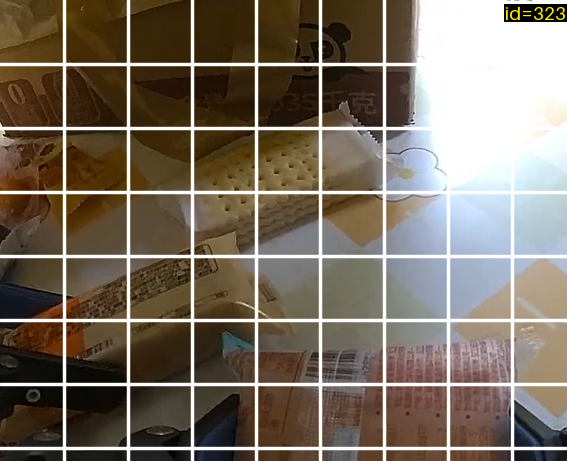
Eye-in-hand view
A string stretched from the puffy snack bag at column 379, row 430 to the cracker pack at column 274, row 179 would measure 0.154 metres.
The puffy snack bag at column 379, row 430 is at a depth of 0.120 metres.
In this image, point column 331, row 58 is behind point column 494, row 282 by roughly 0.042 metres.
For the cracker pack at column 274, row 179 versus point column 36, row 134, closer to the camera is the cracker pack at column 274, row 179.
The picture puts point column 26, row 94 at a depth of 0.314 metres.
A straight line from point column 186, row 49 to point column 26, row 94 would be 0.135 metres long.
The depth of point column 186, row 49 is 0.258 metres.
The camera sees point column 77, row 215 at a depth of 0.288 metres.
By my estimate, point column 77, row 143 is 0.328 metres from the camera.
